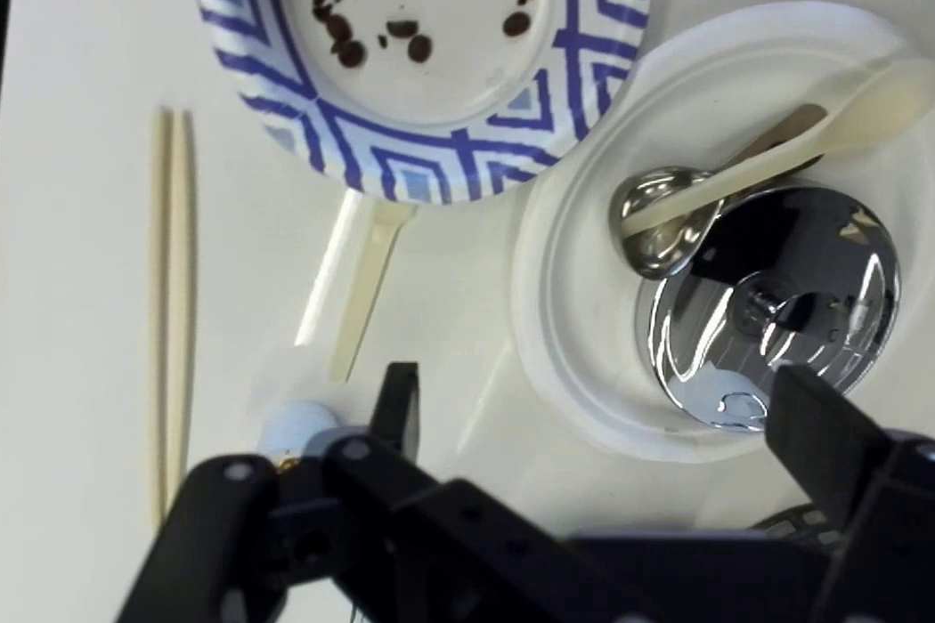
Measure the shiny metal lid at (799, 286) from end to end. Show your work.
Actual span: about 12.4 cm
Edges: (673, 401), (876, 218)
Span in pixels = sqrt((876 - 673)^2 + (401 - 218)^2) = 273 px
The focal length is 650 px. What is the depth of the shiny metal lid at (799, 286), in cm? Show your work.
Distance from the camera = focal length * actual span / span in pixels = 650 * 12.4 / 273 = 29.5 cm
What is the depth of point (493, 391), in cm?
32.4
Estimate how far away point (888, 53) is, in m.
0.269
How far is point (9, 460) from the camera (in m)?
0.295
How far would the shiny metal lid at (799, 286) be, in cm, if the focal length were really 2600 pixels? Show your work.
Distance from the camera = focal length * actual span / span in pixels = 2600 * 12.4 / 273 = 118.1 cm
